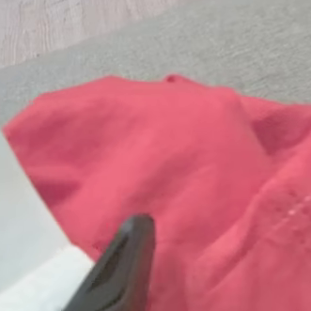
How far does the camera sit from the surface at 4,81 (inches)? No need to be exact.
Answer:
11 inches from the camera.
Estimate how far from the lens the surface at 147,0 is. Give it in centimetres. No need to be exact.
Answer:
94 centimetres.
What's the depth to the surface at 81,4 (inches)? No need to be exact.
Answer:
Looks like 39 inches.
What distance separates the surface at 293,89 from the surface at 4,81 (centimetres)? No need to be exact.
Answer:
roughly 16 centimetres
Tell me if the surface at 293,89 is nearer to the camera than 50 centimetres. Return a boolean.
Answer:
True
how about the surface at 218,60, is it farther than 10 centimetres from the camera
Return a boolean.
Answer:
True
